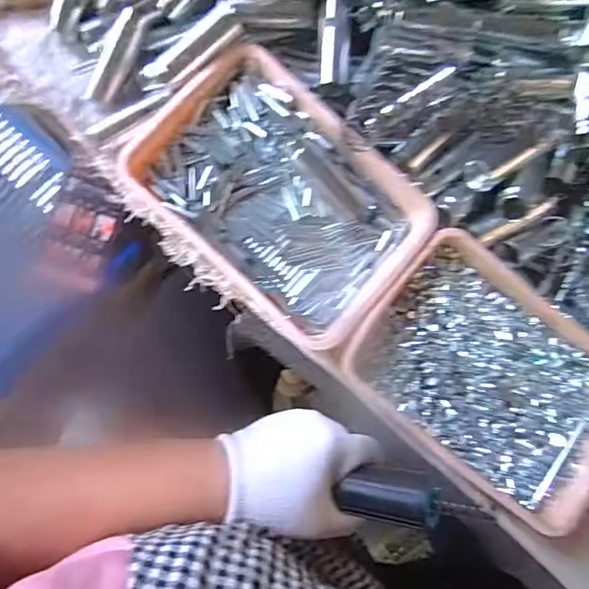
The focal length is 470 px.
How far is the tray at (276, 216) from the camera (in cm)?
34.9
